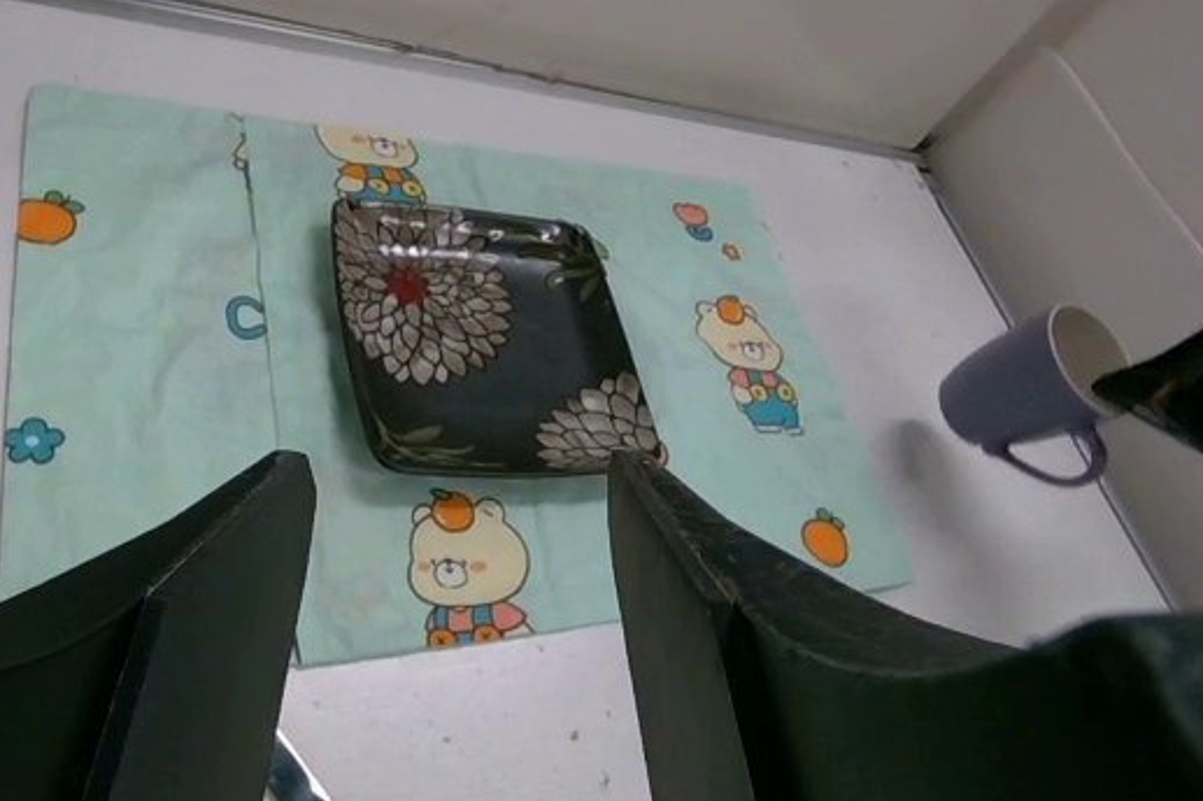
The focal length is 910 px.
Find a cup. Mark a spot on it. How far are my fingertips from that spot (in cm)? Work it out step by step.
Where the fingertips would meet: at (454, 466), depth ≈ 14.9 cm
Cup: at (1020, 390), depth ≈ 60.8 cm
Ahead = object depth − fingertip depth = 60.8 − 14.9 = 45.9 cm
Right of the fingertips ≈ 36.2 cm
Down from the fingertips ≈ -0.1 cm
Straight-line distance = √(ahead² + right² + down²) = √(45.9² + 36.2² + (-0.1)²) = 58.5 cm
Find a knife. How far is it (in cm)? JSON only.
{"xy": [294, 785], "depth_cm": 40.2}
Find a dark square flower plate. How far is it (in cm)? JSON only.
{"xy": [487, 348], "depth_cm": 57.0}
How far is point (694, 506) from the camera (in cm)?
11.3
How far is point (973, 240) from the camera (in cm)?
92.5
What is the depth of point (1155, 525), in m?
0.78
